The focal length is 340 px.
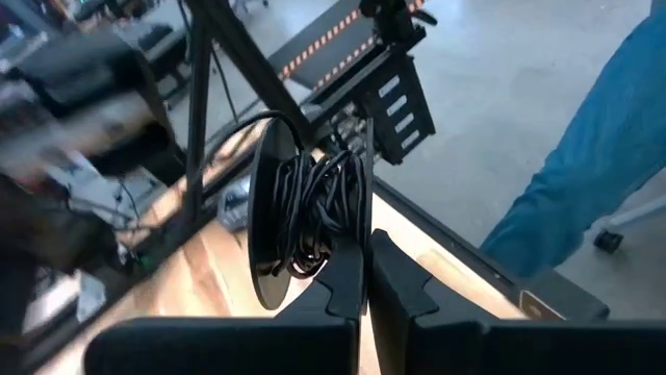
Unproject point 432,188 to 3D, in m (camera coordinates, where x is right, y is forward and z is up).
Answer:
(0.368, 1.285, 0.010)

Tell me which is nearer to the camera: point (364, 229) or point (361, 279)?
point (361, 279)

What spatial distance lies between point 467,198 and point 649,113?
2.218 feet

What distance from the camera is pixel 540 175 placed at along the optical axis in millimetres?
611

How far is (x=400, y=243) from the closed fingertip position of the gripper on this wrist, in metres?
0.266

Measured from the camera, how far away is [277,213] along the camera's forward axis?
0.130 metres

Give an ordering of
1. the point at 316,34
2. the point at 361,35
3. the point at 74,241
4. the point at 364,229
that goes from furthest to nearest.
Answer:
the point at 316,34 > the point at 361,35 > the point at 74,241 > the point at 364,229

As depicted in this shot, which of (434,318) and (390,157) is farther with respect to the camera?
(390,157)

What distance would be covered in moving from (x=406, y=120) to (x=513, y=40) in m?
1.327

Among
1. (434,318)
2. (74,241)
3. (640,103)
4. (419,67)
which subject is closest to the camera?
(434,318)

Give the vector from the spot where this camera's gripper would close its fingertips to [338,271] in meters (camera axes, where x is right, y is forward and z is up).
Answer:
(-0.009, -0.034, 0.001)

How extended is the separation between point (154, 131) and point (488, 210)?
3.766ft

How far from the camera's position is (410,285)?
2.74 inches

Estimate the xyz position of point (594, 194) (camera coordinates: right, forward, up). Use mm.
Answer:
(440, 567, -6)

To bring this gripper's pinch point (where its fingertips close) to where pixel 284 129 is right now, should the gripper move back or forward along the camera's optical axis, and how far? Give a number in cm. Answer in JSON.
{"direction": "forward", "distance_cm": 2.9}

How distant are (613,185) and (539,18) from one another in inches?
55.61

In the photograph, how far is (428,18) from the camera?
1.895 feet

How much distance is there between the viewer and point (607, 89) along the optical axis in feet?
1.862

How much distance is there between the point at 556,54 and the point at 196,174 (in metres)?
1.559

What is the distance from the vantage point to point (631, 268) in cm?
86.0

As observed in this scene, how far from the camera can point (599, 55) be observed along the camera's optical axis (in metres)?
1.307

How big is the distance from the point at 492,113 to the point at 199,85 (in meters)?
1.257

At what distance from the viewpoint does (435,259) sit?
1.100 feet

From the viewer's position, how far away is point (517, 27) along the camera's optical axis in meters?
1.630

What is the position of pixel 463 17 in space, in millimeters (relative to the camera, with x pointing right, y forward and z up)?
(728, 1904, 986)

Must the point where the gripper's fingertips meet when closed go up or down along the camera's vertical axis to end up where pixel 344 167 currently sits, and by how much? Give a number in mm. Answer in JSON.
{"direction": "up", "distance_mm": 28}

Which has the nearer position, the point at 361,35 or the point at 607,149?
the point at 607,149
